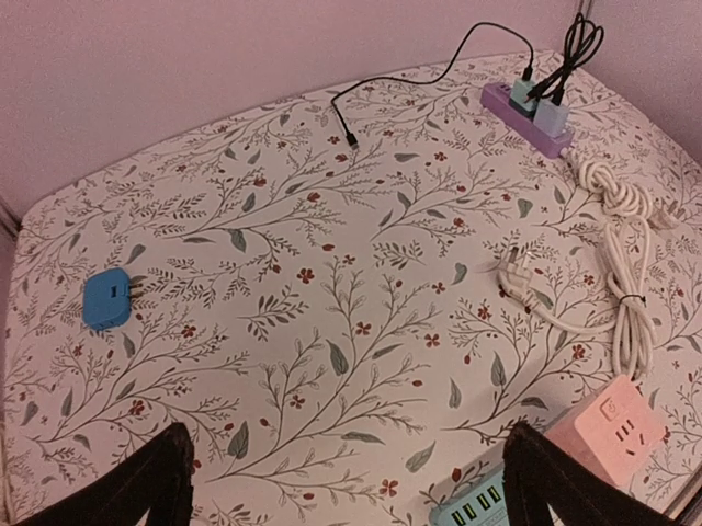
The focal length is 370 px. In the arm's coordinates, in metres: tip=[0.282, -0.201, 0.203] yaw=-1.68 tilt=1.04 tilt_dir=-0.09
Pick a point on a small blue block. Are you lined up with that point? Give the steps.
Small blue block: pixel (105, 295)
Spot straight below the gripper: (353, 474)
Error right in the image ≈ -0.262 m
Error up in the image ≈ 0.152 m
Image right, in the arm's axes = (cos(yaw), sin(yaw)) = (cos(-1.68), sin(-1.68)) = (-0.109, -0.994)
Image up, in the arm's axes = (-sin(yaw), cos(yaw)) = (0.994, -0.109)
Move = error right × image right + error up × image up = -0.262 × (-0.109, -0.994) + 0.152 × (0.994, -0.109) = (0.180, 0.244) m
New position = tip + move = (0.282, -0.201) + (0.180, 0.244) = (0.462, 0.043) m
Distance to move = √(0.180² + 0.244²) = 0.303 m
Lined up (within 0.02 m)? 0.303 ≥ 0.02, so no
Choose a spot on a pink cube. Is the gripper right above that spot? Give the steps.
Pink cube: pixel (610, 432)
Spot straight below the gripper: (353, 474)
Error right in the image ≈ 0.166 m
Error up in the image ≈ 0.003 m
Image right, in the arm's axes = (cos(yaw), sin(yaw)) = (cos(-1.68), sin(-1.68)) = (-0.109, -0.994)
Image up, in the arm's axes = (-sin(yaw), cos(yaw)) = (0.994, -0.109)
Move = error right × image right + error up × image up = 0.166 × (-0.109, -0.994) + 0.003 × (0.994, -0.109) = (-0.015, -0.165) m
New position = tip + move = (0.282, -0.201) + (-0.015, -0.165) = (0.267, -0.366) m
Distance to move = √((-0.015)² + (-0.165)²) = 0.166 m
Lined up (within 0.02 m)? 0.166 ≥ 0.02, so no
